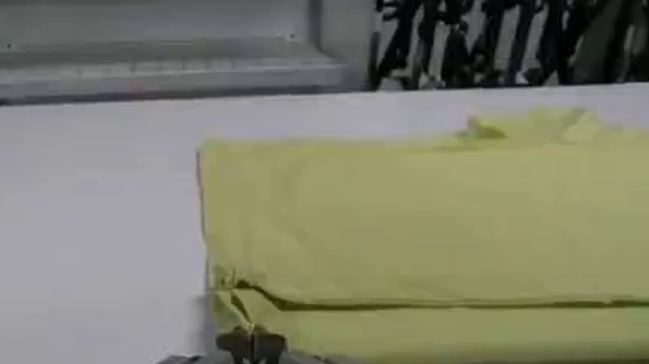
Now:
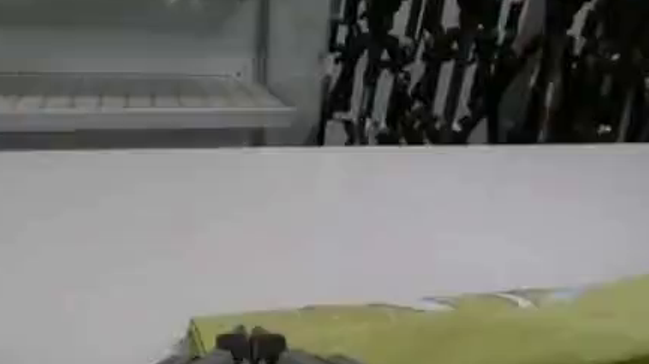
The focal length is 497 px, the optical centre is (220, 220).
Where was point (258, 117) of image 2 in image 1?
[311, 76]
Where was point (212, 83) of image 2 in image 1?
[266, 45]
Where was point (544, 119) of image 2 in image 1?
[623, 67]
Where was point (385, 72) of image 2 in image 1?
[441, 25]
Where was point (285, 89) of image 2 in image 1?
[337, 48]
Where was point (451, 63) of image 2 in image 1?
[516, 12]
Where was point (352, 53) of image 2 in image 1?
[409, 7]
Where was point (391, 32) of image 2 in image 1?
out of view
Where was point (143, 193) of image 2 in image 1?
[188, 135]
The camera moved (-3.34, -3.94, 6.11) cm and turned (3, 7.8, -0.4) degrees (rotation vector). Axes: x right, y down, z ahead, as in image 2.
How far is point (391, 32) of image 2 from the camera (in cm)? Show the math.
In image 1: out of view, so can't triangulate
Estimated depth ≈ 114.1 cm
